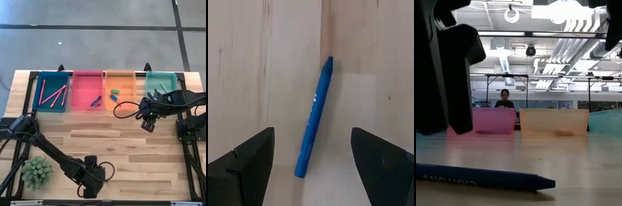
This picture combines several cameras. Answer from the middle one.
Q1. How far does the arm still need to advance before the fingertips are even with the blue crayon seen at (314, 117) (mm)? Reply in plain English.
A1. The blue crayon seen at (314, 117): 26 mm.

